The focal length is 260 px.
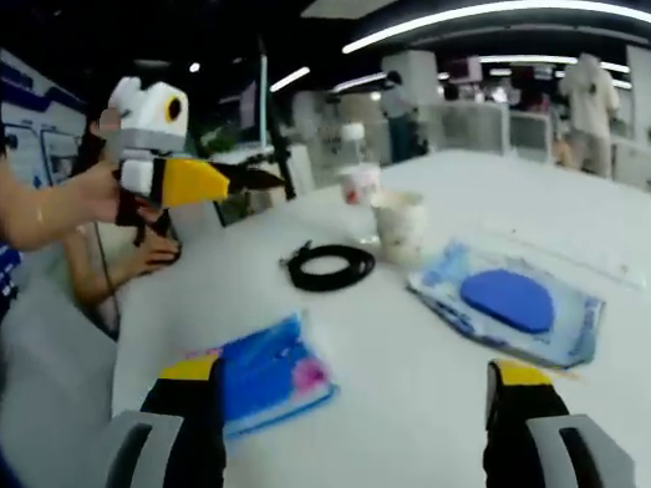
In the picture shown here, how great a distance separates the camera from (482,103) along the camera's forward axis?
1084mm

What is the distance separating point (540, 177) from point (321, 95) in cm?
529.9

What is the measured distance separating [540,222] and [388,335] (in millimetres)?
340

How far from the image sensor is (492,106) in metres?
1.06

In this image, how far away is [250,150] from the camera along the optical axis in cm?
66.7

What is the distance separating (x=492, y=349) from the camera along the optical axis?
0.592ft

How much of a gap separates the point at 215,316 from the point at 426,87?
5.58m

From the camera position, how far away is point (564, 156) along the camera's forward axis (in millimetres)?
1343

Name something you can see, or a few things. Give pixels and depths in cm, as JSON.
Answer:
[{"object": "seated person", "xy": [126, 262], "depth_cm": 46.3}, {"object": "packet", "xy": [265, 374], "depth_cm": 20.6}]

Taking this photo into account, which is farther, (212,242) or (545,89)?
(545,89)

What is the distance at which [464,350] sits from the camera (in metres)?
0.19

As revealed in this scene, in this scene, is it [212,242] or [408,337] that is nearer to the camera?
[408,337]

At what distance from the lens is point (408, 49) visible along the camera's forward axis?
4086mm

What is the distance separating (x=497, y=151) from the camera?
3.973 feet

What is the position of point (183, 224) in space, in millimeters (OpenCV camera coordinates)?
(-993, -136, 1653)

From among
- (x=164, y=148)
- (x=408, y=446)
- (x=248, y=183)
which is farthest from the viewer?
(x=248, y=183)

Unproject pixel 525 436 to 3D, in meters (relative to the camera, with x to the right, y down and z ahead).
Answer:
(0.055, 0.055, 0.043)

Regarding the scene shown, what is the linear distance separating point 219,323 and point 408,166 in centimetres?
72.5
